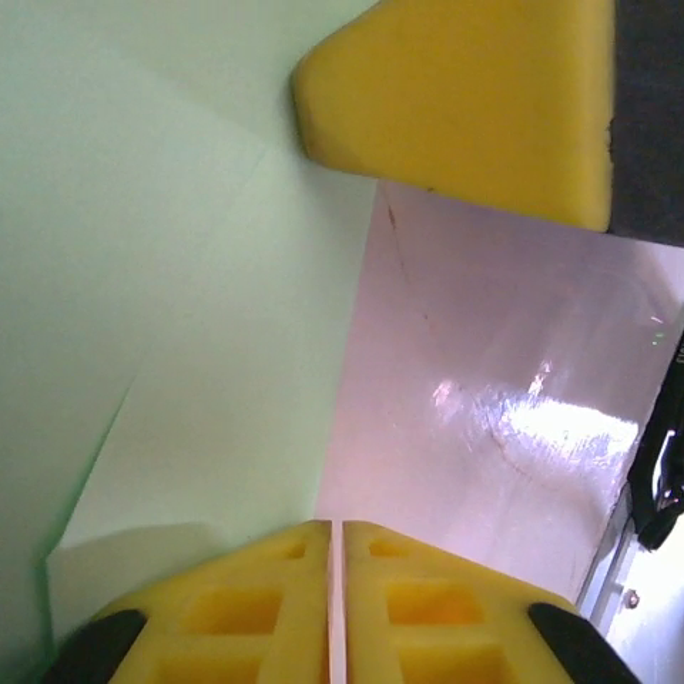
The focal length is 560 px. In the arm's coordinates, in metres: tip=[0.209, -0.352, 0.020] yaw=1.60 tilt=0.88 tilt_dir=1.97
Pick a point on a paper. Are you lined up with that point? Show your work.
Paper: pixel (91, 188)
Going straight down, the gripper lands at: (307, 537)
Gap right in the image ≈ -0.034 m
Gap up in the image ≈ 0.056 m
Image right, in the arm's axes = (cos(yaw), sin(yaw)) = (cos(1.60), sin(1.60)) = (-0.029, 1.000)
Image up, in the arm's axes = (-sin(yaw), cos(yaw)) = (-1.000, -0.029)
Move = gap right · image right + gap up · image up = -0.034 · (-0.029, 1.000) + 0.056 · (-1.000, -0.029) = (-0.055, -0.036) m
Target = tip + move = (0.209, -0.352) + (-0.055, -0.036) = (0.154, -0.388) m
Length of the move = √((-0.055)² + (-0.036)²) = 0.066 m
Lined up (within 0.02 m)? 0.066 ≥ 0.02, so no
